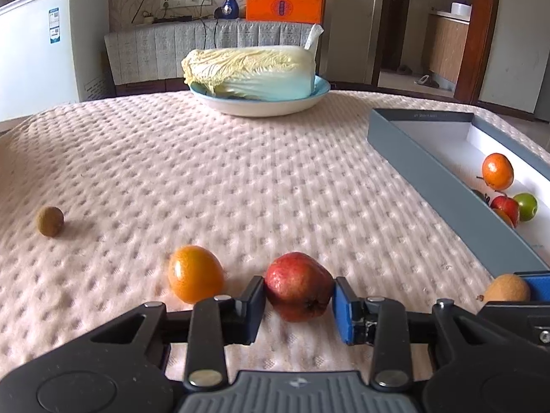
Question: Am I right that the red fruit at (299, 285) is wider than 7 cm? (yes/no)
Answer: No.

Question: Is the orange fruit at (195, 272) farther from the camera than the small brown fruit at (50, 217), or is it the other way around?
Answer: small brown fruit

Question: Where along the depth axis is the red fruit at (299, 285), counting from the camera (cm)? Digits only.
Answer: 14.1

